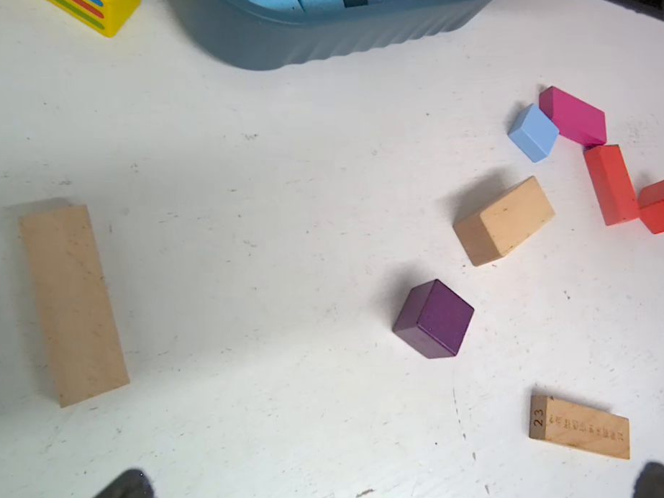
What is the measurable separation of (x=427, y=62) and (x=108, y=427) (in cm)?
27.6

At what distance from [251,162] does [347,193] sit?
5.7 centimetres

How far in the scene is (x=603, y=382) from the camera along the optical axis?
1.080 ft

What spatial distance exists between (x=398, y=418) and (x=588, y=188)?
0.779ft

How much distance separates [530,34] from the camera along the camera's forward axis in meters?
0.385

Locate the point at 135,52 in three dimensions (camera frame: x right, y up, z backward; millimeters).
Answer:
(-100, 97, -262)

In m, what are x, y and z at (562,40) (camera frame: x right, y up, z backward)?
(0.207, 0.175, -0.399)

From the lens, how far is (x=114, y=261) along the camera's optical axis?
0.238m

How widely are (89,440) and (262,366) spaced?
0.075 meters

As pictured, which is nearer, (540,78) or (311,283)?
(311,283)

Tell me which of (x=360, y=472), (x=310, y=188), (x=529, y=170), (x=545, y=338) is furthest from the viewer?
(x=529, y=170)

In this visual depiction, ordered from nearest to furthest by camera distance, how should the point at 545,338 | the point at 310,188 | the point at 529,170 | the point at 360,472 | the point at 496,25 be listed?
the point at 360,472
the point at 310,188
the point at 545,338
the point at 529,170
the point at 496,25

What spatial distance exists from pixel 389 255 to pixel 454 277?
0.156 feet

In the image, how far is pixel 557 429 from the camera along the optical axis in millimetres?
290

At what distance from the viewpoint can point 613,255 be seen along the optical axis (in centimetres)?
36.2

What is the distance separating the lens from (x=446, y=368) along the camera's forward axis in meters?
0.287

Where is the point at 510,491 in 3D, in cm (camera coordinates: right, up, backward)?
(10.7, -13.4, -28.5)

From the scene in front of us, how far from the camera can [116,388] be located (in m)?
0.217

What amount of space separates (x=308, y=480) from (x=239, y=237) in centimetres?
11.7

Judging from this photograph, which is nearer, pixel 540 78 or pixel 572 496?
pixel 572 496

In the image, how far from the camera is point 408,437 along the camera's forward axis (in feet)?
0.885

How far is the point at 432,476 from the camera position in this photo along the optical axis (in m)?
0.269

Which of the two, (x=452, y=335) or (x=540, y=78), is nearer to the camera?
(x=452, y=335)
